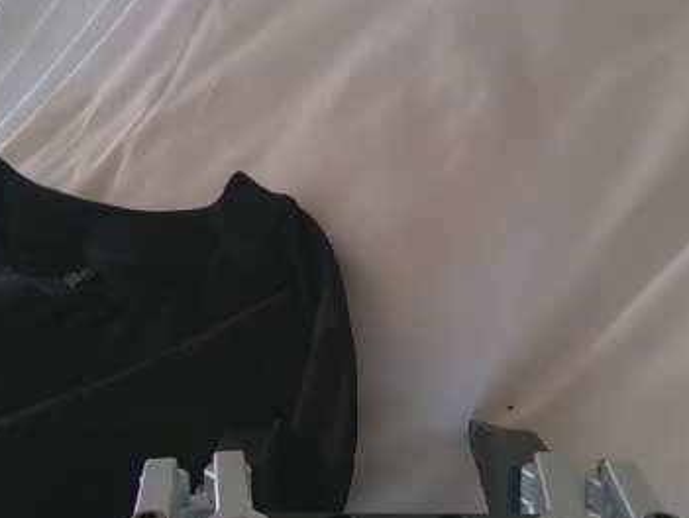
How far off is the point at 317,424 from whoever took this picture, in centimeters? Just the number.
21.4
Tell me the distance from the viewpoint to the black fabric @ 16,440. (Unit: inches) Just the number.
8.7
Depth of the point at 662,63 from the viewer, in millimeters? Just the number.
235
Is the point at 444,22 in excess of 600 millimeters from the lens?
no
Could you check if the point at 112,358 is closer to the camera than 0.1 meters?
no
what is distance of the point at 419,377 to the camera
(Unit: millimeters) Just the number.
223
